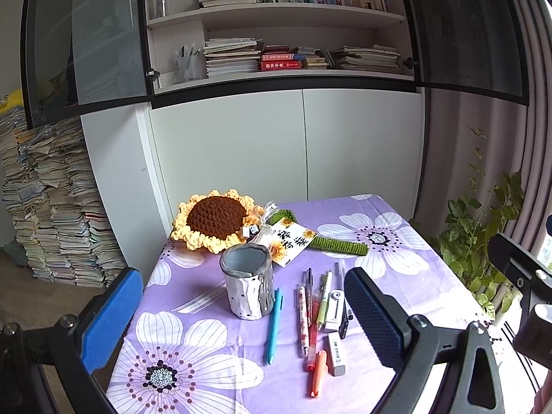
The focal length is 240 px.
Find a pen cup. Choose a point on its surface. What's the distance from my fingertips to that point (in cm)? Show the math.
Where the fingertips would meet: pixel (246, 263), depth ≈ 13.1 cm
Pen cup: pixel (246, 265), depth ≈ 34.0 cm
Ahead = object depth - fingertip depth = 34.0 - 13.1 = 20.9 cm
Right of the fingertips ≈ -0.1 cm
Down from the fingertips ≈ 5.9 cm
Distance = √(ahead² + right² + down²) = √(20.9² + (-0.1)² + 5.9²) = 21.7 cm
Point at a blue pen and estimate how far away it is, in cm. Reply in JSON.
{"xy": [279, 297], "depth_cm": 35.9}
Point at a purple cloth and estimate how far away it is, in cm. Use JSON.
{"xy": [193, 384], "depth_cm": 23.4}
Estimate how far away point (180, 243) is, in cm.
53.9
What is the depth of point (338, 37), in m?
0.90
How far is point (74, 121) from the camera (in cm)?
74.7
